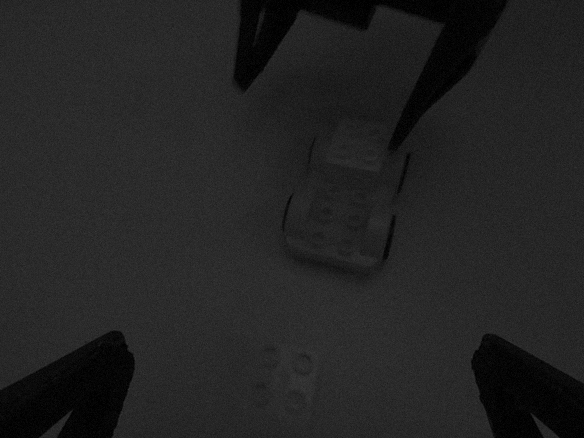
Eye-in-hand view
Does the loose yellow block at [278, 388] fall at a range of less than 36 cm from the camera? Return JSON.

{"value": true}

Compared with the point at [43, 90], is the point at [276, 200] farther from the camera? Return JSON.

{"value": false}

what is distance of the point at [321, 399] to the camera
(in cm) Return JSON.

{"value_cm": 17.5}

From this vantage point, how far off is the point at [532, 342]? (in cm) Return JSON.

{"value_cm": 18.3}

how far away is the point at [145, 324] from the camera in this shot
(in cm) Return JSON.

{"value_cm": 19.8}

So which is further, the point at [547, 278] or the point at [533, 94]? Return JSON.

{"value": "point at [533, 94]"}

